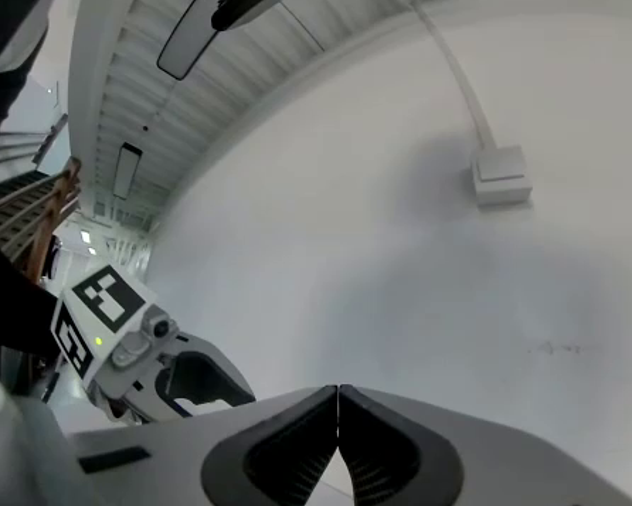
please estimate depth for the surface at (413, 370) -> Approximately 11.9 in.
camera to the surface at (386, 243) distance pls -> Somewhere near 16.2 in.
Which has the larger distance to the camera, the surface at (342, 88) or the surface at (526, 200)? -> Looks like the surface at (342, 88).
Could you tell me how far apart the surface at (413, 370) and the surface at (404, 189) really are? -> Around 13.9 in.
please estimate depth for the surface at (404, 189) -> I'd say 16.5 in.
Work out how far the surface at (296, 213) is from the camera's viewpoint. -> Estimated at 25.0 in.
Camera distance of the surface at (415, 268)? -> 14.0 in, roughly.
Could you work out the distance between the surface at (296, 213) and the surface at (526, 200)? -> That's roughly 21.6 in.
